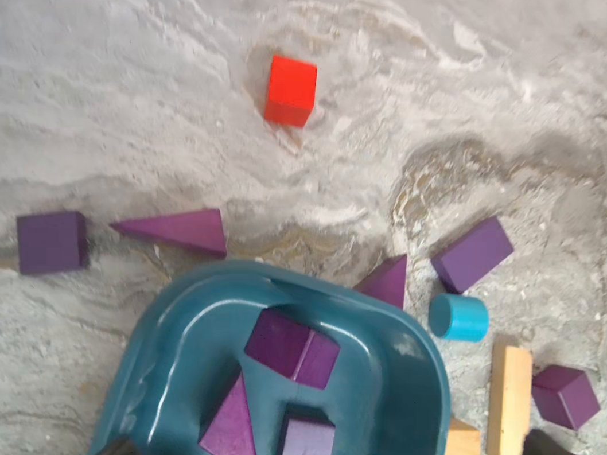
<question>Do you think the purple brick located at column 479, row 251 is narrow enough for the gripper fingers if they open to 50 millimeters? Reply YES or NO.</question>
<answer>YES</answer>
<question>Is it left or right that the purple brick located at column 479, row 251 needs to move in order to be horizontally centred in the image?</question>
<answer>Left</answer>
